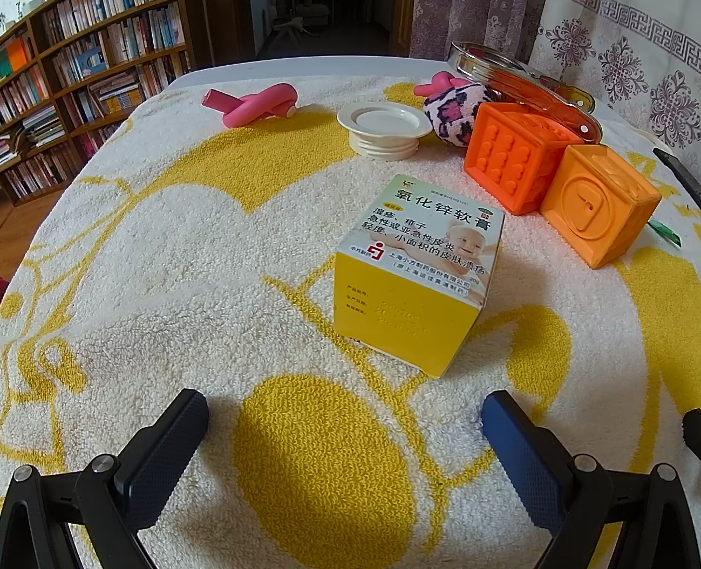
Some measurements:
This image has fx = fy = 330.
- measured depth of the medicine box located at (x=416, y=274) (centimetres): 8.9
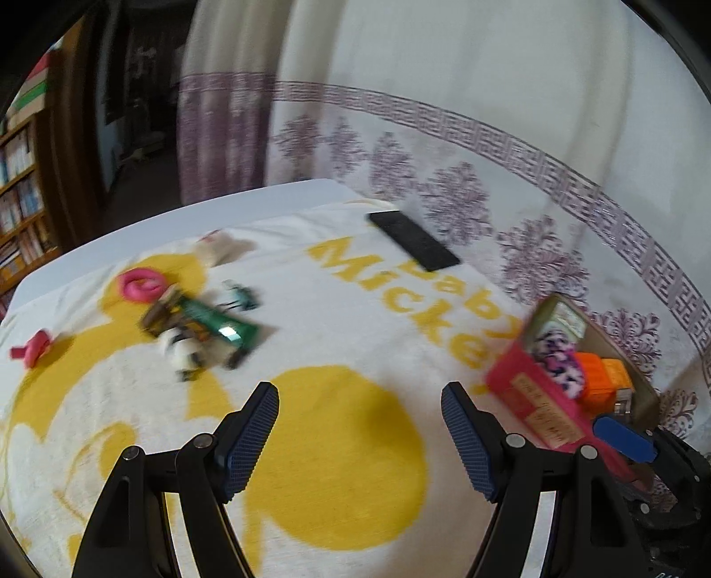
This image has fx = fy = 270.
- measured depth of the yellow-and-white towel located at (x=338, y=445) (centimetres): 18.5
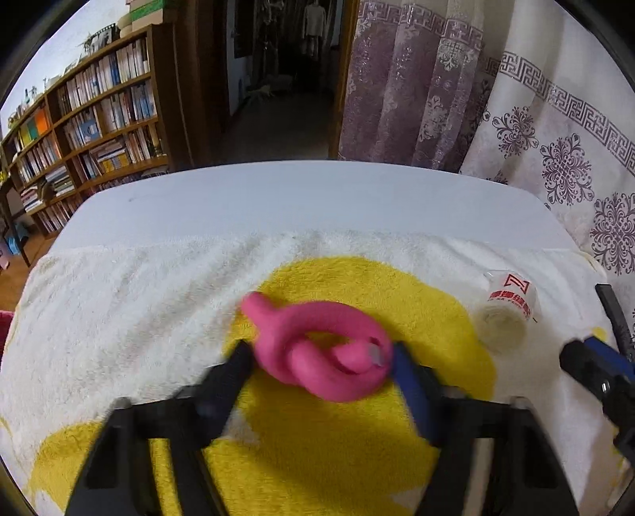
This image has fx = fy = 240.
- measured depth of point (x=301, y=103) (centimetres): 259.8
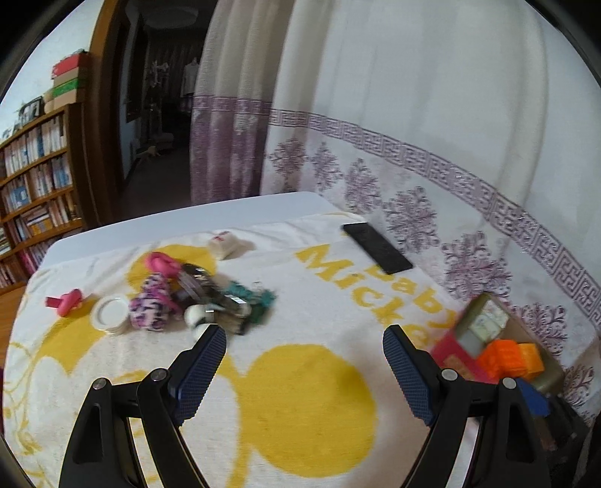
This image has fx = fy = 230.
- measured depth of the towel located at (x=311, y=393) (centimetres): 21.0
